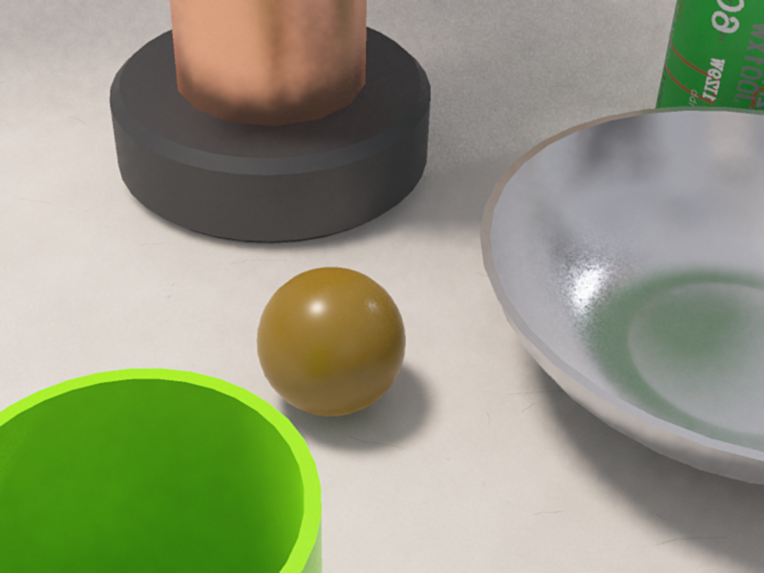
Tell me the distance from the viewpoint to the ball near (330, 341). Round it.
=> I'd say 32 cm.
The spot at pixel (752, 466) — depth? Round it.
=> It's roughly 28 cm from the lens.
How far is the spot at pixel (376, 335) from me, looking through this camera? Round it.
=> That's 32 cm.
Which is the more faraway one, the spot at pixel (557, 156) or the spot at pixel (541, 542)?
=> The spot at pixel (557, 156) is the farther one.
